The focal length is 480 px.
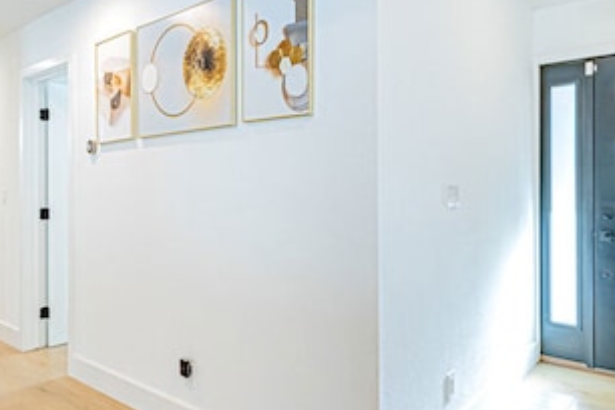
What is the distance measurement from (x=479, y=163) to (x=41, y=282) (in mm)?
3345

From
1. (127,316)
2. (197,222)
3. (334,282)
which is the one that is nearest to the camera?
(334,282)

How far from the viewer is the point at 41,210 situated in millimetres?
3916

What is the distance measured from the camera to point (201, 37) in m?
2.35

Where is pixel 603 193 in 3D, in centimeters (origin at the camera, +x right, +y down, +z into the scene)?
(190, -7, 283)

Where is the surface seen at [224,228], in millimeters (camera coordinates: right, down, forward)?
(-350, 105, 2245)

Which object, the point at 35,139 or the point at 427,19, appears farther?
the point at 35,139

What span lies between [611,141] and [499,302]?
128cm

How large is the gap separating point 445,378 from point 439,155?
0.98 m

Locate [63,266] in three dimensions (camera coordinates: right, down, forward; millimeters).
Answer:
(-1839, 480, 4062)

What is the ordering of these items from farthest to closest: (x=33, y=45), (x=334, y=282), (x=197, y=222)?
1. (x=33, y=45)
2. (x=197, y=222)
3. (x=334, y=282)

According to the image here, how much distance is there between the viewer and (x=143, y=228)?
2727mm

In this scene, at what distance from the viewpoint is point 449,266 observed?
208 centimetres

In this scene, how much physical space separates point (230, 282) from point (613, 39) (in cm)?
267

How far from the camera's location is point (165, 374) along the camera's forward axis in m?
2.59

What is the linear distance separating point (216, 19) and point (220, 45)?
0.43ft

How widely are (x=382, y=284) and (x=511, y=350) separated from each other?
1.50 m

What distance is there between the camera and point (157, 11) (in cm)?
264

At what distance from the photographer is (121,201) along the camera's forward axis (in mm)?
2890

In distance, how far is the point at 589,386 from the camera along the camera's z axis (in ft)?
8.80

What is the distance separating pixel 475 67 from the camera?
91.9 inches

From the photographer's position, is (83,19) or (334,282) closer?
(334,282)

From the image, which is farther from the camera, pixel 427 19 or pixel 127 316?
pixel 127 316
